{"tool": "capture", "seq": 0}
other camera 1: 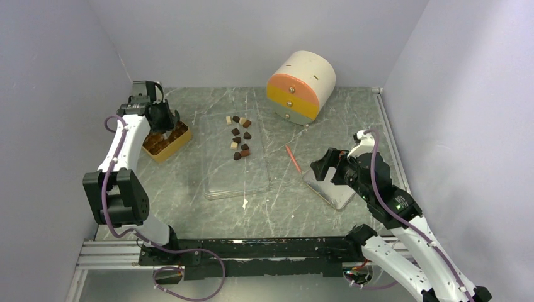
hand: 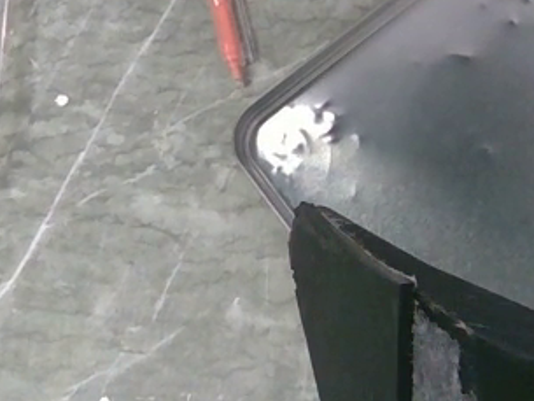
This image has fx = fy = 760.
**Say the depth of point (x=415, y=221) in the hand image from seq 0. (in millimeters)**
The distance between the lens and point (x=415, y=221) in the hand image from seq 0 is 356 mm.

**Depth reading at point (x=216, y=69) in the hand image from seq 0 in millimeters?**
Point (x=216, y=69) in the hand image from seq 0 lies at roughly 382 mm from the camera.

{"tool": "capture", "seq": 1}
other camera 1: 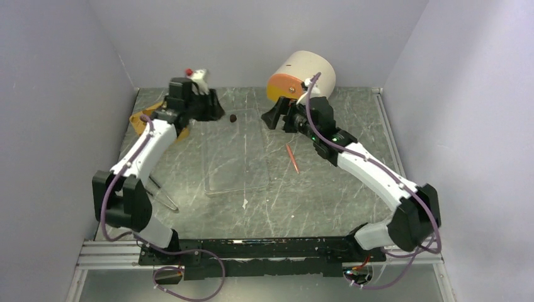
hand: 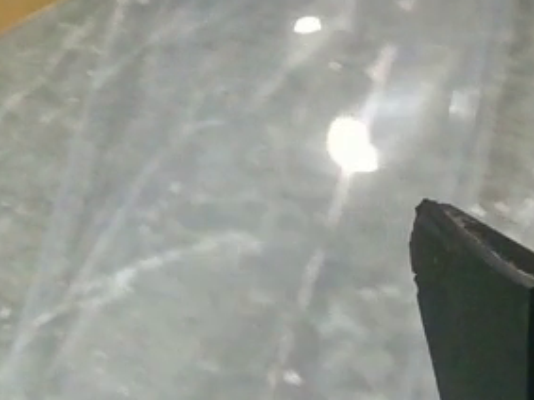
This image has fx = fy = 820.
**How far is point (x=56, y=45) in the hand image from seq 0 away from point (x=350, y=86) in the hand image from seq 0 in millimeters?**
The estimated distance from point (x=350, y=86) in the hand image from seq 0 to point (x=56, y=45) in the hand image from seq 0 is 160 mm.

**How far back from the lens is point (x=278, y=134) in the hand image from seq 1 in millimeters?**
The depth at point (x=278, y=134) in the hand image from seq 1 is 449 mm.

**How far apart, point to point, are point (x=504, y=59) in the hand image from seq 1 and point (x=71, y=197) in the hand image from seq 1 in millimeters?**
From point (x=504, y=59) in the hand image from seq 1 to point (x=71, y=197) in the hand image from seq 1 it is 272 mm.

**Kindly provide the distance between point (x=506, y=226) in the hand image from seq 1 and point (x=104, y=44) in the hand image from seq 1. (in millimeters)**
Point (x=506, y=226) in the hand image from seq 1 and point (x=104, y=44) in the hand image from seq 1 sit about 283 mm from each other.

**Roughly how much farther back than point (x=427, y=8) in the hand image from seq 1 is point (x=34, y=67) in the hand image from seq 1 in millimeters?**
The difference in camera distance, point (x=34, y=67) in the hand image from seq 1 minus point (x=427, y=8) in the hand image from seq 1, is 132 mm.

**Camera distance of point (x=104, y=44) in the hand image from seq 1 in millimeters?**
Point (x=104, y=44) in the hand image from seq 1 sits 527 mm from the camera.

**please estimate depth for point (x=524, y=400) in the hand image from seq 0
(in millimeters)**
Along the camera's viewing axis, point (x=524, y=400) in the hand image from seq 0 is 76 mm out.

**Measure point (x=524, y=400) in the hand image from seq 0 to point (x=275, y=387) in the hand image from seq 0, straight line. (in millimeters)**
A string stretched from point (x=524, y=400) in the hand image from seq 0 to point (x=275, y=387) in the hand image from seq 0 would measure 292 mm.

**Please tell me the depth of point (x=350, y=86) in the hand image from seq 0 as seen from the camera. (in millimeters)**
From where the picture was taken, point (x=350, y=86) in the hand image from seq 0 is about 368 mm away.

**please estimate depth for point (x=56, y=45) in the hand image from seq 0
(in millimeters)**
The camera's distance to point (x=56, y=45) in the hand image from seq 0 comes out to 403 mm.

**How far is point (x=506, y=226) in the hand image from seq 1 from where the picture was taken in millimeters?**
Point (x=506, y=226) in the hand image from seq 1 sits 382 mm from the camera.

